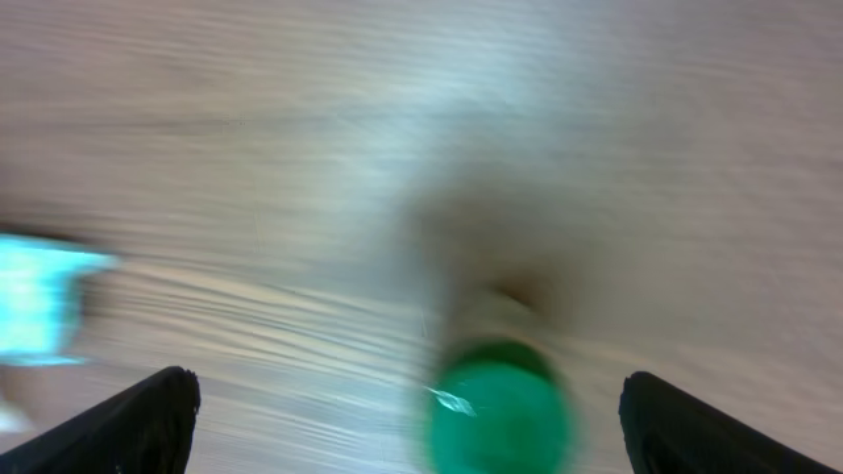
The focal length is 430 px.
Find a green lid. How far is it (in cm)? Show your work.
Position in the image: (502, 427)
Edge pixels: (431, 407), (569, 407)
Span in the image = 569 − 431 = 138 px
Actual span ≈ 5.6 cm
Depth = focal length × actual span ÷ span in the image = 430 × 5.6 ÷ 138 = 17.4 cm
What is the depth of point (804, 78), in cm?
20.3
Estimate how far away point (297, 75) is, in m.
0.234
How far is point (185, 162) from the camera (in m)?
0.253
